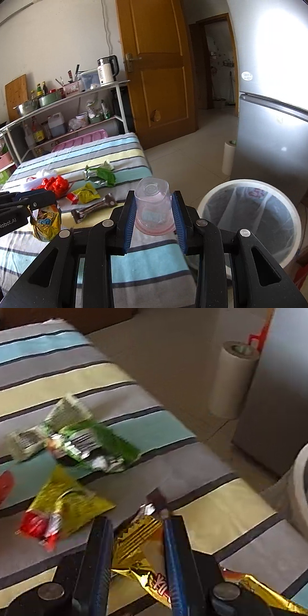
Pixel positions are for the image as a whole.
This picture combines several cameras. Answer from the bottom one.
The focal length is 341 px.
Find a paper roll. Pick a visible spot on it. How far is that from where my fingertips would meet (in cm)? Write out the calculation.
Where the fingertips would meet: pixel (140, 526), depth: about 13.1 cm
Paper roll: pixel (233, 378), depth: about 107.5 cm
Ahead = object depth - fingertip depth = 107.5 - 13.1 = 94.4 cm
Right of the fingertips: about 30.5 cm
Down from the fingertips: about -23.2 cm
Straight-line distance = sqrt(ahead^2 + right^2 + down^2) = sqrt(94.4^2 + 30.5^2 + (-23.2)^2) = 101.9 cm
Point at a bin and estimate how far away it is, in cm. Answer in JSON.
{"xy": [297, 488], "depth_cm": 32.7}
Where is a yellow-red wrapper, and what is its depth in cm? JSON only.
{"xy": [62, 510], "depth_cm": 20.9}
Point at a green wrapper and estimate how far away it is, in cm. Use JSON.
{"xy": [84, 438], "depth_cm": 23.0}
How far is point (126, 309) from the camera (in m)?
1.71
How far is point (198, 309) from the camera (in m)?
2.07
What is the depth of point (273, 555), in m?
0.22
